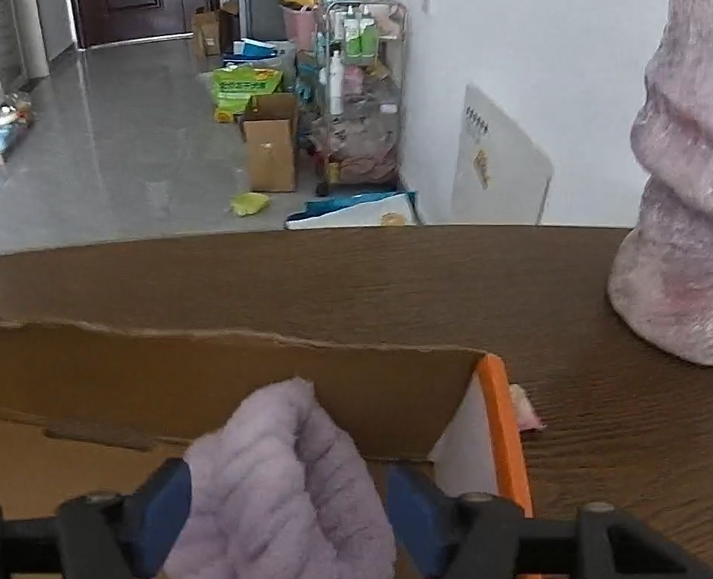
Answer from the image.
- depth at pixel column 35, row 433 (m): 0.227
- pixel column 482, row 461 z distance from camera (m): 0.178
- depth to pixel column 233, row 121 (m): 2.465
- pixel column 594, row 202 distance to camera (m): 0.780
